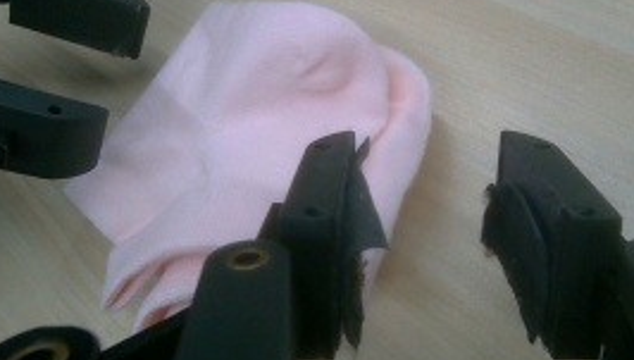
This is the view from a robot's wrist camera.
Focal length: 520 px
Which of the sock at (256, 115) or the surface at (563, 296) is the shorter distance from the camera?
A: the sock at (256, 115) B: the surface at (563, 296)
B
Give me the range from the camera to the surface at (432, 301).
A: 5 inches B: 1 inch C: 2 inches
A
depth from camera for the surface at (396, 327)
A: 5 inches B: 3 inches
A
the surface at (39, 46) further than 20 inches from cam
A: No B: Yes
A
